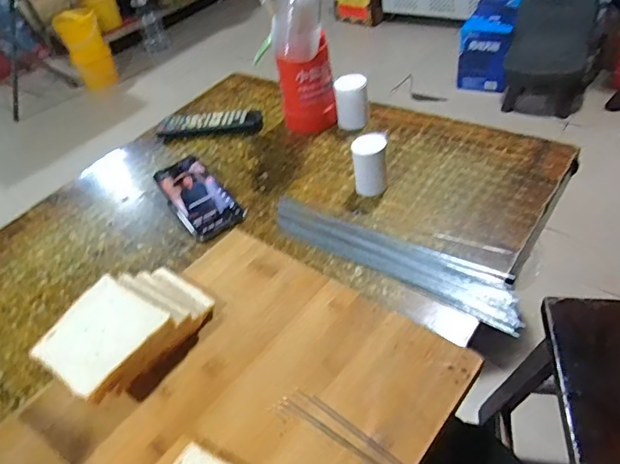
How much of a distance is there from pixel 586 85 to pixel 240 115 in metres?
1.246

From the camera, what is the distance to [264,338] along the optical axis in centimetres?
50.5

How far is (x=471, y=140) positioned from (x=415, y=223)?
0.610 feet

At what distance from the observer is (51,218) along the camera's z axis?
0.735m

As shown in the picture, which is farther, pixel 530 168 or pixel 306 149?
pixel 306 149

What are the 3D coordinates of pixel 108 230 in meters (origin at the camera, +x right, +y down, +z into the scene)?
(-0.289, -0.002, 0.700)

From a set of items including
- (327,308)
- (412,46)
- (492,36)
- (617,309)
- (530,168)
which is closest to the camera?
(327,308)

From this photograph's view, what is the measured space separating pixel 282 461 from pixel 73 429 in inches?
8.16

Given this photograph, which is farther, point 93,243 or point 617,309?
point 617,309

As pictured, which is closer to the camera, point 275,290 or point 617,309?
point 275,290

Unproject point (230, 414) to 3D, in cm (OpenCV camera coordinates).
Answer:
(-7.3, 16.9, 45.1)

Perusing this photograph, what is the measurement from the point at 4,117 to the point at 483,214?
2.387 m

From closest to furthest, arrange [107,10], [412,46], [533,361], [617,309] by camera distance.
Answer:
[617,309], [533,361], [412,46], [107,10]

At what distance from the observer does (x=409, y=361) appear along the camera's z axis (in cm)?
47.0

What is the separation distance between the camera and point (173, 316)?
1.591ft

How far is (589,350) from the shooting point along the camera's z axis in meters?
0.733

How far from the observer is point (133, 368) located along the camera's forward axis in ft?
1.494

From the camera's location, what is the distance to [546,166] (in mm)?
649

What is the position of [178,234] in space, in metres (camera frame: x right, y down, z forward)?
(-0.181, 0.004, 0.673)

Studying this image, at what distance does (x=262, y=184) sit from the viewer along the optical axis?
2.371ft

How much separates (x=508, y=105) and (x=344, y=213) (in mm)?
1271

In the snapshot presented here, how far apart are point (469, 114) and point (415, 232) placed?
54.89 inches

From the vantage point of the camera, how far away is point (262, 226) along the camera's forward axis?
25.75 inches
